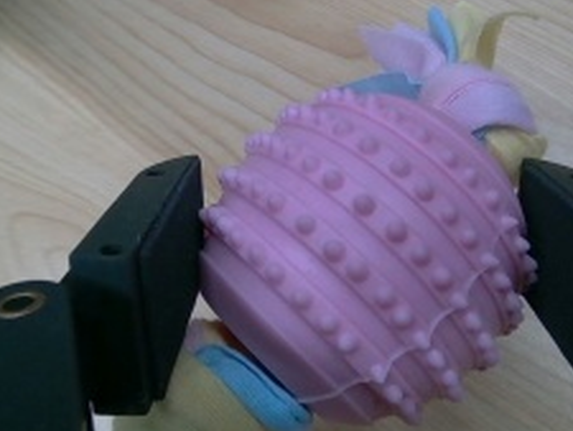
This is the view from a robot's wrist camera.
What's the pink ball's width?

4.9 cm.

